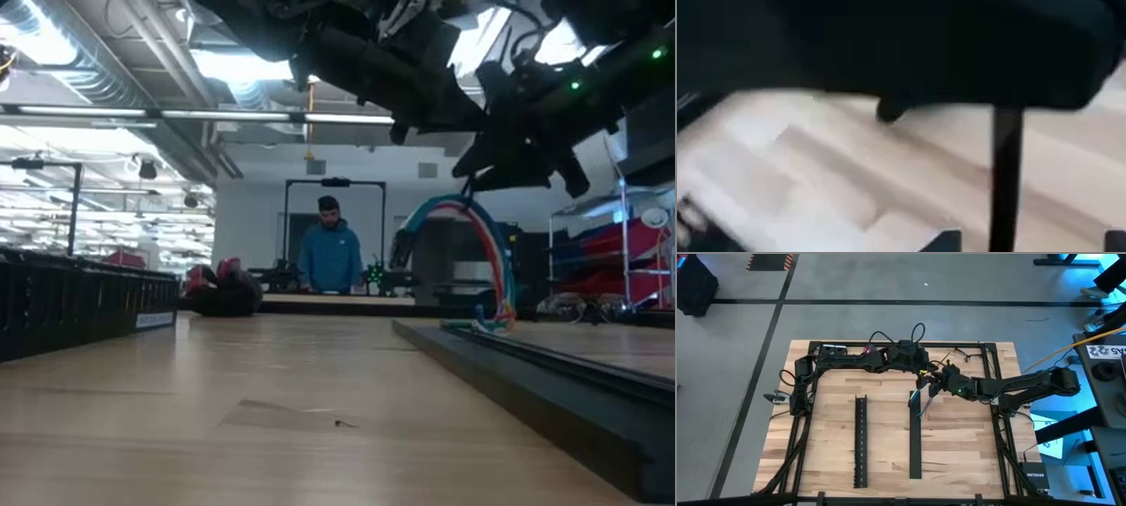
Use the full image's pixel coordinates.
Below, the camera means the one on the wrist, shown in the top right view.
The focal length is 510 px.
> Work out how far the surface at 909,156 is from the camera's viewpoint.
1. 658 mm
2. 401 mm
2.
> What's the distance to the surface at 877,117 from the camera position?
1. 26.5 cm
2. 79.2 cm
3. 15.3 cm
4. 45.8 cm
4.
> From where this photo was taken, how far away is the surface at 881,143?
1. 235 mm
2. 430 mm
2.
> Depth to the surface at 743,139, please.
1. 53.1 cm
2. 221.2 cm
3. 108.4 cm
1.
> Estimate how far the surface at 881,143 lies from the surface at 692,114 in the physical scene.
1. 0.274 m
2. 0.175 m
1.
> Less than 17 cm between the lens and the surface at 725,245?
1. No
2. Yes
1.
